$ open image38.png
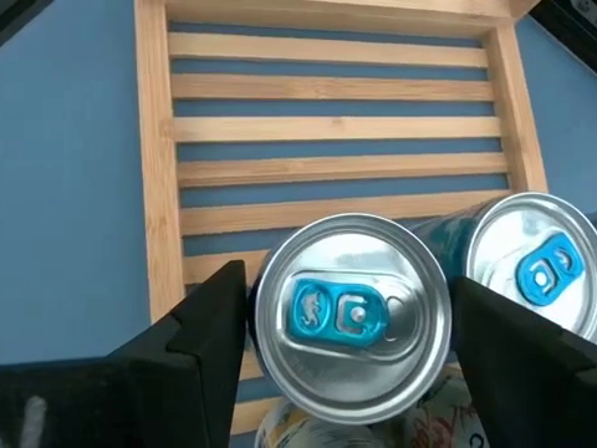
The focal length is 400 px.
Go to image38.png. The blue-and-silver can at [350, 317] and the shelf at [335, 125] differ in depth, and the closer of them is the blue-and-silver can.
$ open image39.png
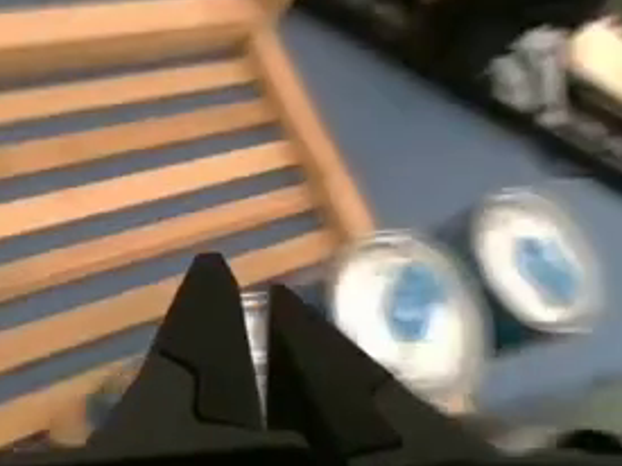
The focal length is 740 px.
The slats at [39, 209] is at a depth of 29.9 cm.
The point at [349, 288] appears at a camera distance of 20.4 cm.
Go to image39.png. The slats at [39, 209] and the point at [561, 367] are 30.6 cm apart.
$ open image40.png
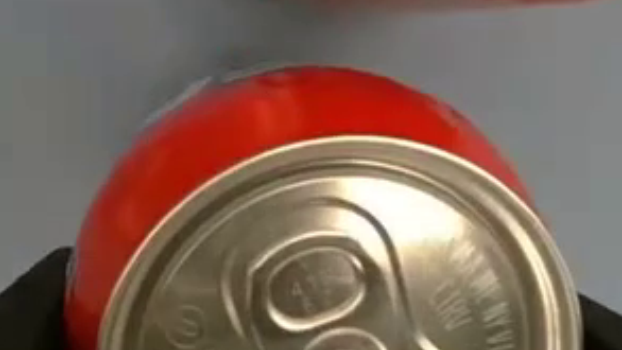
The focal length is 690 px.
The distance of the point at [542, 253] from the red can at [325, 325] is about 2.6 cm.
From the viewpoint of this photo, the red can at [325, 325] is 7.6 cm away.
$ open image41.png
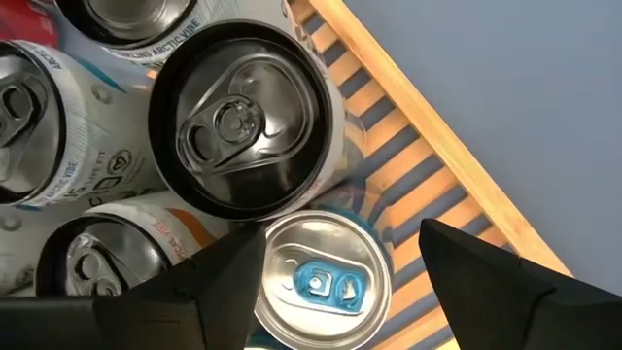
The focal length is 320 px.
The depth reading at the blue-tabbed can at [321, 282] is 11.1 cm.
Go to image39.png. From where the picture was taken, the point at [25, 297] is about 28.4 cm away.
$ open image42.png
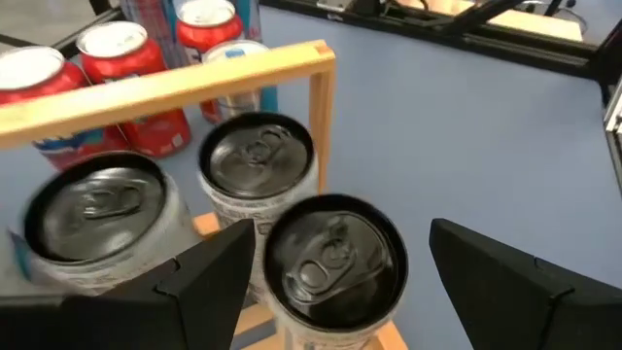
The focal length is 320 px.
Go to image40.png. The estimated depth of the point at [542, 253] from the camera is 7.9 cm.
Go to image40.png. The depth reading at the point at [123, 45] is 16.4 cm.
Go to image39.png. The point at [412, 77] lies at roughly 47.6 cm from the camera.
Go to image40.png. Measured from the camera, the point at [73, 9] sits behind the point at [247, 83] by 7.4 cm.
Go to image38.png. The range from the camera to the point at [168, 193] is 20.9 cm.
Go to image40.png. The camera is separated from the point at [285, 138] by 7.4 cm.
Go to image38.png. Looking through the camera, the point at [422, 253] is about 9.9 cm away.
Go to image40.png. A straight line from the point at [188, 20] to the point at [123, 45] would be 1.7 cm long.
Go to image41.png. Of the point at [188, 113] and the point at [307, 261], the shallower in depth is the point at [188, 113].
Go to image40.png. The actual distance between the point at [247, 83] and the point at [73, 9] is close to 9.3 cm.
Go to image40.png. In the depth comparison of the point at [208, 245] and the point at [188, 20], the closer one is the point at [208, 245].
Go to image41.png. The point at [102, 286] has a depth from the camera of 9.7 cm.
